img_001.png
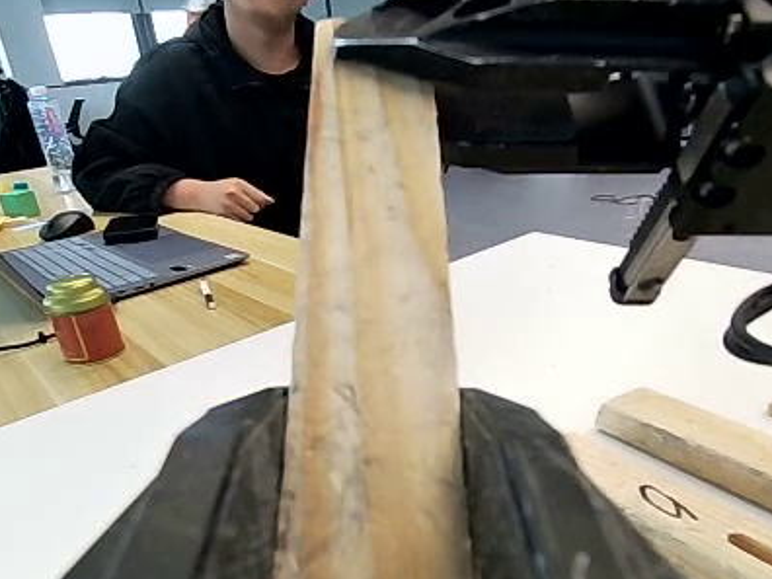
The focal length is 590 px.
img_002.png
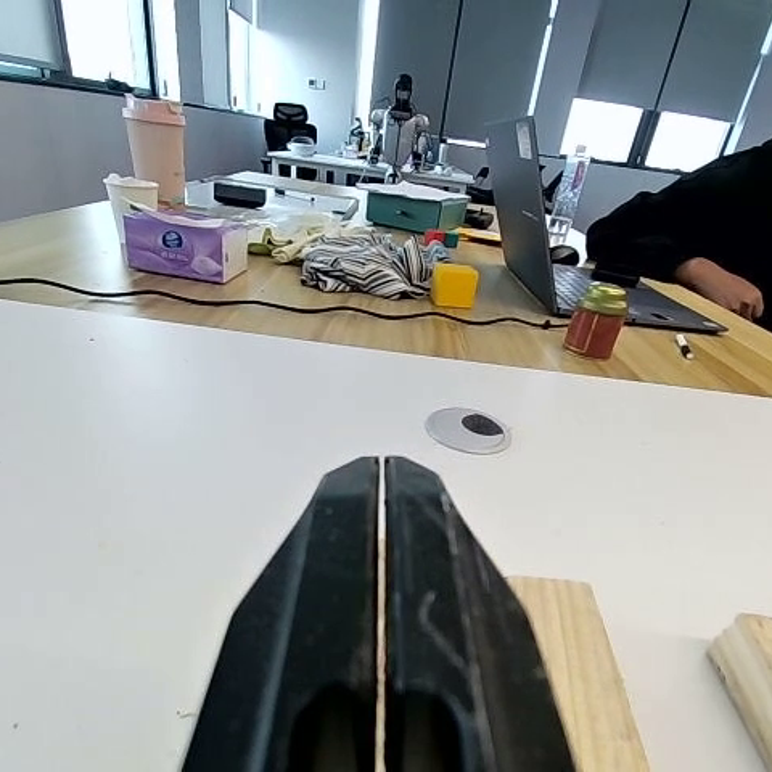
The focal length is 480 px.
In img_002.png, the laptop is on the right.
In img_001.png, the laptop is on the left.
